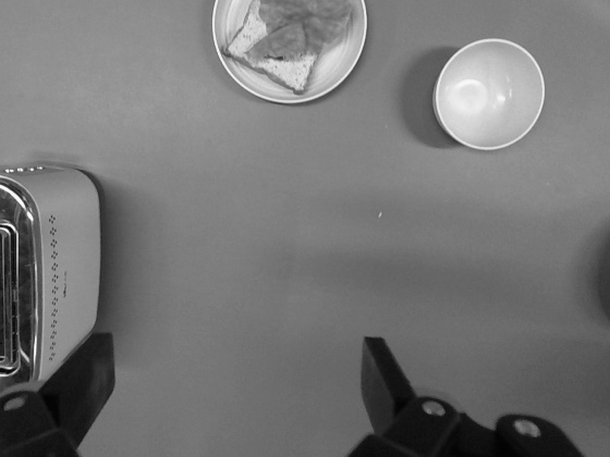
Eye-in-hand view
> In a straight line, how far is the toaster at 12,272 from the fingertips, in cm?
That's about 36.9 centimetres.
